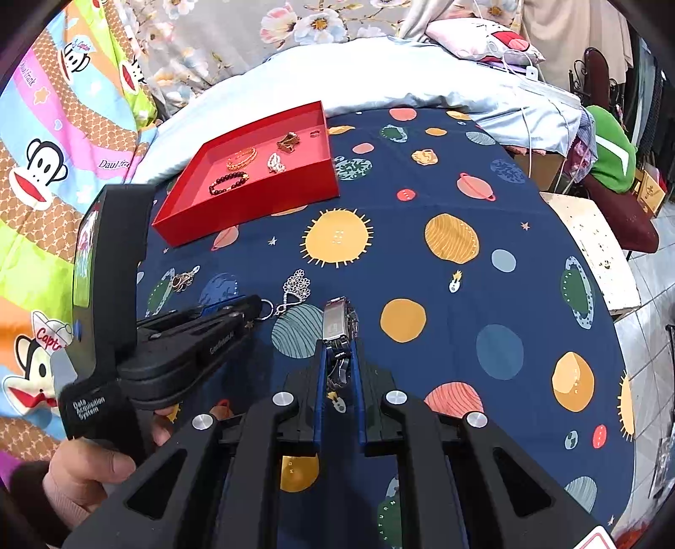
Question: what depth is the silver watch at pixel 337,322 at
Use a full sentence.
Answer: Along the camera's viewing axis, the silver watch at pixel 337,322 is 12.2 centimeters out.

Question: More than 81 centimeters between the camera and the pale blue quilt at pixel 380,72?
Answer: Nope

Question: Can you tell me which is farther away, the point at 153,117 or the point at 202,431? Use a full sentence.
Answer: Given the point at 153,117 and the point at 202,431, the farther one from the lens is the point at 153,117.

Question: I want to know how far the point at 198,343 is from the camera. Tell me briefly.
Answer: The point at 198,343 is at a depth of 10.7 centimeters.

